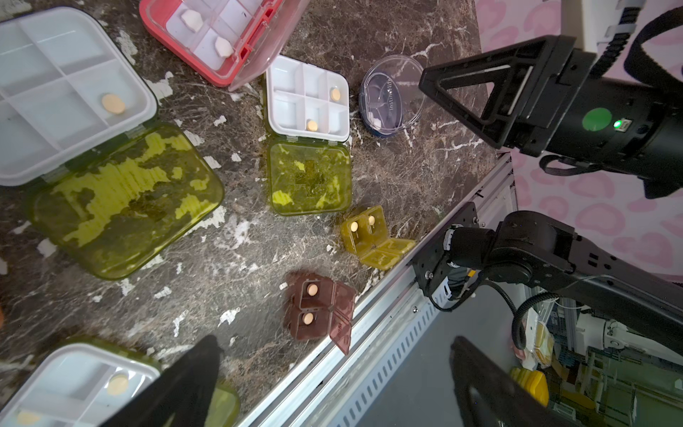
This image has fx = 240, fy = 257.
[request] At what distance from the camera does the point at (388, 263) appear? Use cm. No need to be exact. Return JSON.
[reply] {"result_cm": 25}
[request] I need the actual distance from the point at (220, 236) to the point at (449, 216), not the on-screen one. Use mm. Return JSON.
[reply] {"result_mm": 379}
